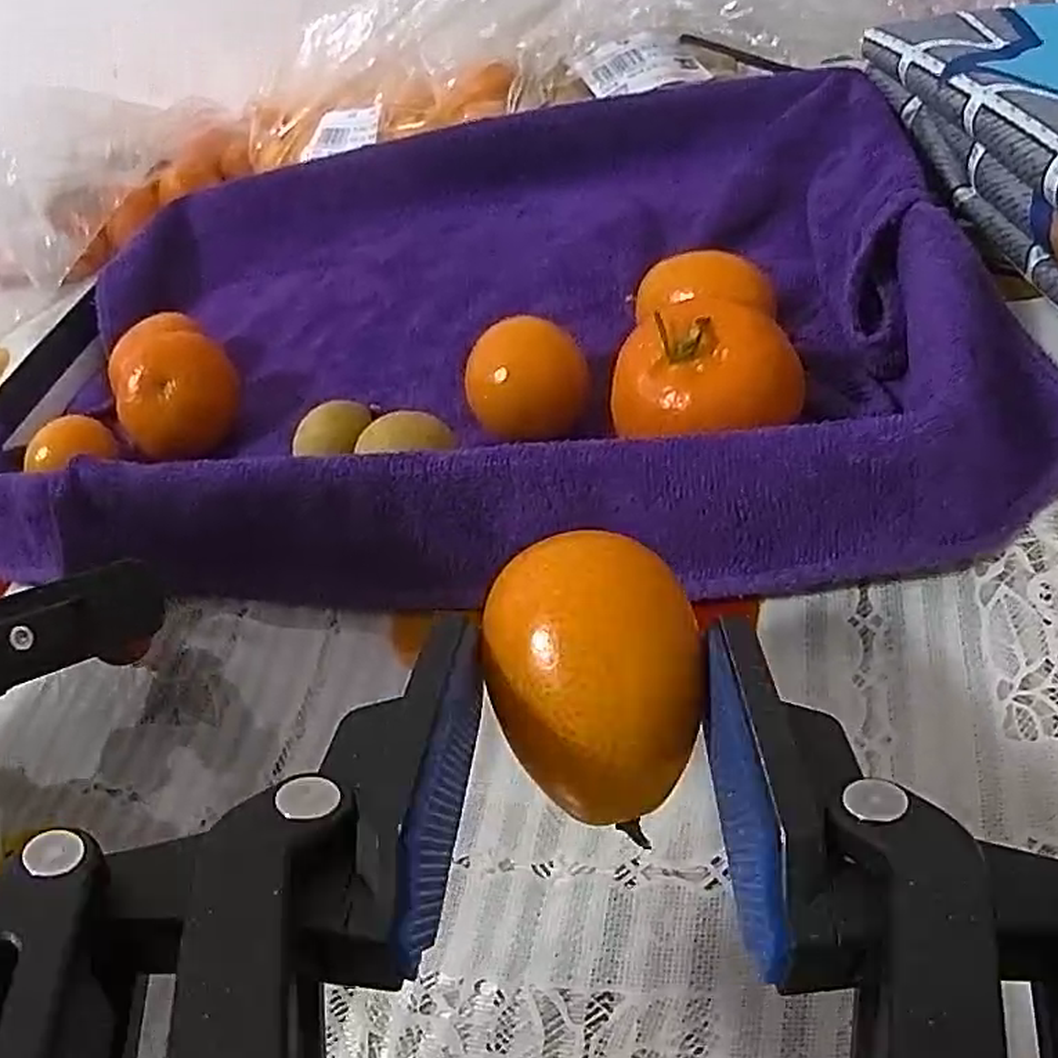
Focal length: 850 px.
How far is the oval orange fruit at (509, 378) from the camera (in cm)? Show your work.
Actual span ≈ 3.2 cm
Edges: (463, 378), (589, 378)
Span in the image = 589 - 463 = 126 px
Distance = focal length * actual span / span in the image = 850 * 3.2 / 126 = 21.6 cm
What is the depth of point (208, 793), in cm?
16.4
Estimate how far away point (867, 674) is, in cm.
15.2
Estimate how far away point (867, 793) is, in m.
0.077
